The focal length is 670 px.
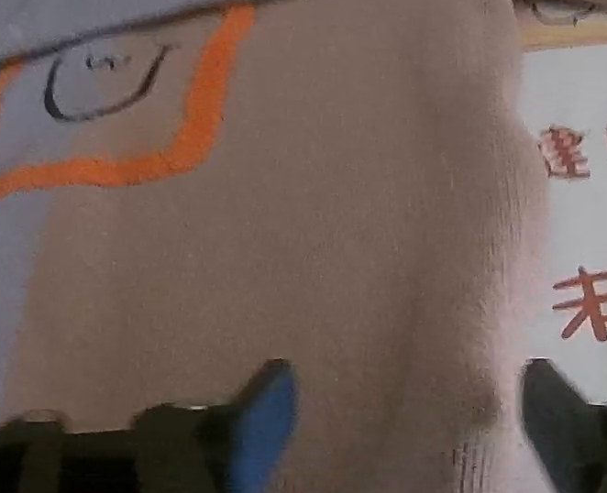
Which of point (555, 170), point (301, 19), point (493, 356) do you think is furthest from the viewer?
point (301, 19)

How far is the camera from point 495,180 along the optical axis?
8.66 inches

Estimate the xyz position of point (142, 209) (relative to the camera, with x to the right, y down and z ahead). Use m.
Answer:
(-0.059, -0.013, 0.246)

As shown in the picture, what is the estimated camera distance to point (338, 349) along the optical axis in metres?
0.196

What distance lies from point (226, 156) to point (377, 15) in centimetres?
9.8

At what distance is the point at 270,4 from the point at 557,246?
0.184 meters

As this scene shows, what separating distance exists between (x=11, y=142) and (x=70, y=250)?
8.4 cm

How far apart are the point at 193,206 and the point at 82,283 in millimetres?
48

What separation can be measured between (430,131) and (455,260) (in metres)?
0.059

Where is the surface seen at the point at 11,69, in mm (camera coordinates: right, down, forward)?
(-156, -90, 328)

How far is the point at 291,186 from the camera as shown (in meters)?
0.239

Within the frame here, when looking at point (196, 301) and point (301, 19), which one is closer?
point (196, 301)

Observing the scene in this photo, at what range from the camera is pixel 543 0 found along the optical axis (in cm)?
29.0

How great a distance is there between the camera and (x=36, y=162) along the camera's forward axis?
0.276m

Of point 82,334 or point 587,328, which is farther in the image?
point 82,334

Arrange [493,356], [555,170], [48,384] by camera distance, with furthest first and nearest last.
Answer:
[555,170]
[48,384]
[493,356]

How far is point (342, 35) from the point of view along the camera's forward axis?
286mm

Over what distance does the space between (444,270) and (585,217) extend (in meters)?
0.055

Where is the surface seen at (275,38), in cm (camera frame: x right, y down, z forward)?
(-1.4, -9.2, 29.5)

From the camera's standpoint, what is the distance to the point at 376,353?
19.2 cm

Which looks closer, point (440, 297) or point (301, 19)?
point (440, 297)

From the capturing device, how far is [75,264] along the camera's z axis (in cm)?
23.5

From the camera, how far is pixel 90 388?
20.3cm
